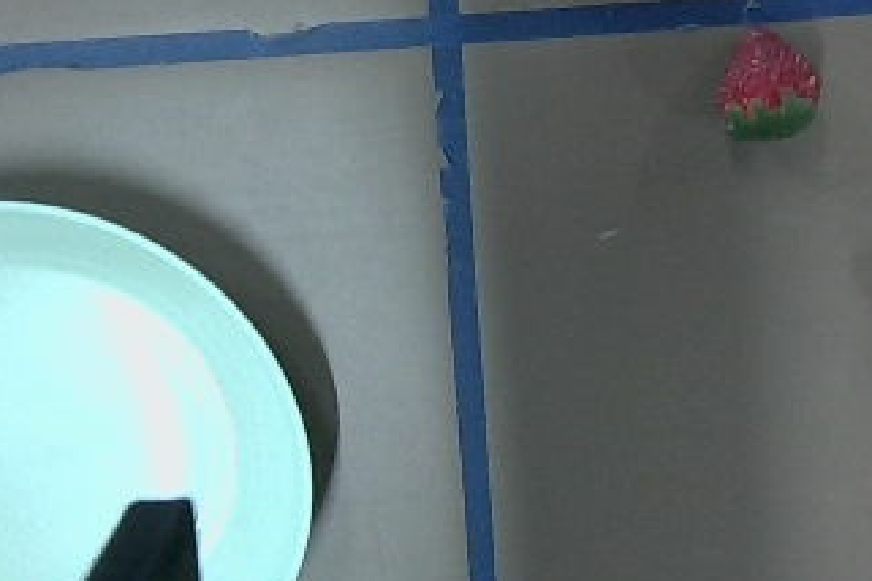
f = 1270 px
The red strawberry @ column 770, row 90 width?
roughly 0.029 m
